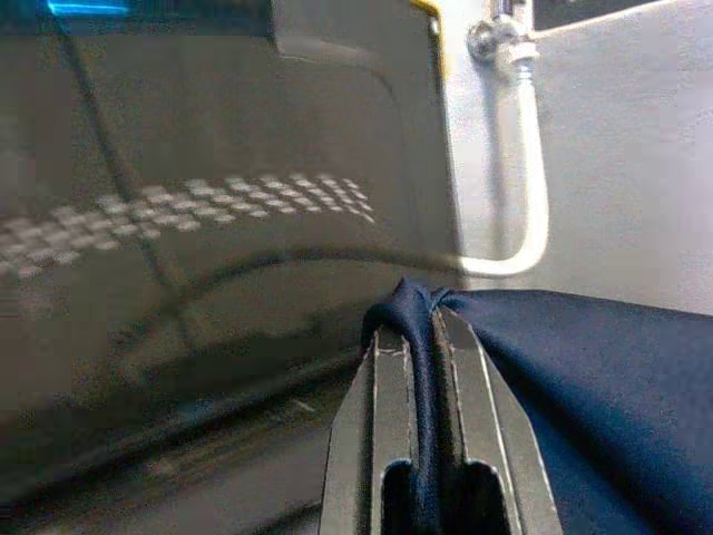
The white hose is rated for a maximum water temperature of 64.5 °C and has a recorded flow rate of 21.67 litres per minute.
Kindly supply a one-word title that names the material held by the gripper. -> Fabric
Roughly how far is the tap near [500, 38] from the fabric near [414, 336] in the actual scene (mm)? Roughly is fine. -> 596mm.
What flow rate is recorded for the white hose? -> 21.67 litres per minute
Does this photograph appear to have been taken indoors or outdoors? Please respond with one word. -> Indoors
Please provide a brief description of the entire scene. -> A two-fingered gripper is holding a piece of dark blue fabric that drapes towards the right. Behind it is a dark, glossy surface with a pattern of light, reflective-looking marks. A curved white hose hangs from a metal fitting against a pale grey wall.
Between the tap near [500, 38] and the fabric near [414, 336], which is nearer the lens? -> The fabric.
